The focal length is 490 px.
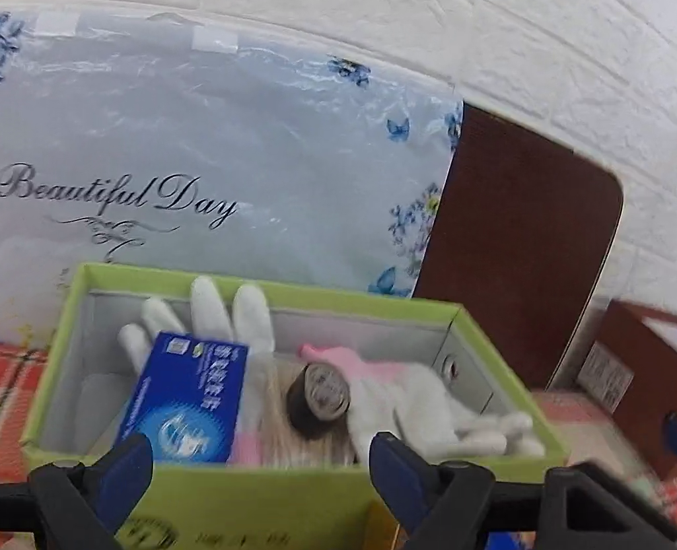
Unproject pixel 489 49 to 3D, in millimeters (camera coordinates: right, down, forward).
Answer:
(129, -185, 361)

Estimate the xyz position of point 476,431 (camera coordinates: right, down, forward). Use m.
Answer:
(0.076, 0.081, 0.247)

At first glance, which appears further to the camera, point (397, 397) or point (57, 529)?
point (397, 397)

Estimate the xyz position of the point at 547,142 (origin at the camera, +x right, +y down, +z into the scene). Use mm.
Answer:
(182, -115, 386)

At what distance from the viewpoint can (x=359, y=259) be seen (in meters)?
0.381

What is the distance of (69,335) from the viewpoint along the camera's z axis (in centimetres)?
22.5

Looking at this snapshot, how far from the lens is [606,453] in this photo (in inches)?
15.96

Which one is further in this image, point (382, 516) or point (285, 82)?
point (285, 82)

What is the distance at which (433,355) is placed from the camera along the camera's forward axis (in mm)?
391

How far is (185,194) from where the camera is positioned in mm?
324

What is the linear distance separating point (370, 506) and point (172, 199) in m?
0.235

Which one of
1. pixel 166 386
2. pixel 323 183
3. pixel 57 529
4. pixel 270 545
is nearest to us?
pixel 57 529

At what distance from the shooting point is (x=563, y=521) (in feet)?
0.238

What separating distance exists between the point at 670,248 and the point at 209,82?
553mm

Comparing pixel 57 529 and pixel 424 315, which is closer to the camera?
pixel 57 529

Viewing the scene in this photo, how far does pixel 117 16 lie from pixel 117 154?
97 mm

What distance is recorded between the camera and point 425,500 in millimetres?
98

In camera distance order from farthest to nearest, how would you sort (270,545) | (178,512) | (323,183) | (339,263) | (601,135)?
(601,135) > (339,263) > (323,183) > (270,545) > (178,512)

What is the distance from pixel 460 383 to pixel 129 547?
0.258m

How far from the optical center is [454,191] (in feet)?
1.249

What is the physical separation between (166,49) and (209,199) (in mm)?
110

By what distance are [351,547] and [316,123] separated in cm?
26.8

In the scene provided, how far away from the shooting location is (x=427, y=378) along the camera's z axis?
0.314m
